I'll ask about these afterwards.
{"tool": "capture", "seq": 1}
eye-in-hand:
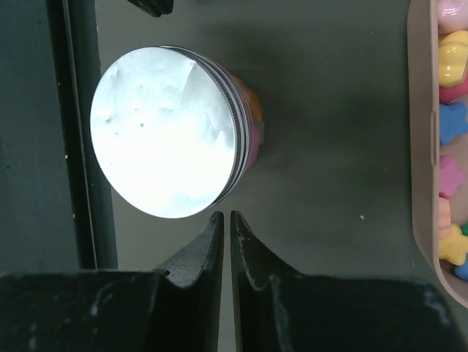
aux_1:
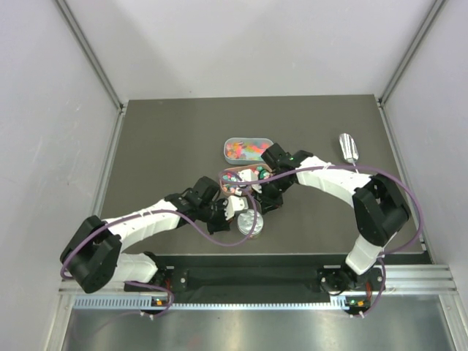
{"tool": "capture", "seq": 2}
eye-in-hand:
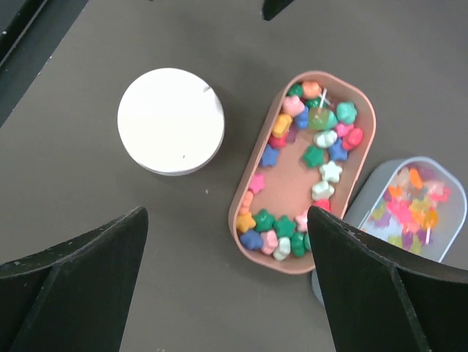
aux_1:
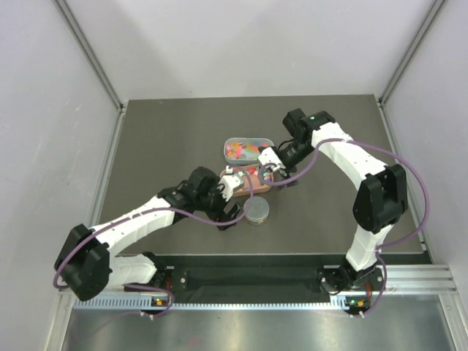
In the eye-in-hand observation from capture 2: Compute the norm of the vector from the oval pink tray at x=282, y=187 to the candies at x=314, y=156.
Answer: about 4.6cm
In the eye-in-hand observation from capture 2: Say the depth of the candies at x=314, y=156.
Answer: about 29.4cm
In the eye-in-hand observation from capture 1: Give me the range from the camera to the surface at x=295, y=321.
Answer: about 3.1cm
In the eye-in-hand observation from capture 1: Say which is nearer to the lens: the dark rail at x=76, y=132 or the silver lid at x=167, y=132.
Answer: the silver lid
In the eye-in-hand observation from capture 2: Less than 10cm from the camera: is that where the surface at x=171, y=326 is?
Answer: no
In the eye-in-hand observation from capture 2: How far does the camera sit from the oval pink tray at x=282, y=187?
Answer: about 30.3cm
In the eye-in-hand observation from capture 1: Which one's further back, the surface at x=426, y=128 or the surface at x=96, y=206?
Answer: the surface at x=96, y=206
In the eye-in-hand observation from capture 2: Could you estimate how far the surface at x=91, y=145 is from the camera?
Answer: about 27.5cm
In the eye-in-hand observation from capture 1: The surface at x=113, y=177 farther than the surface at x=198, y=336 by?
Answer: about 8.9cm
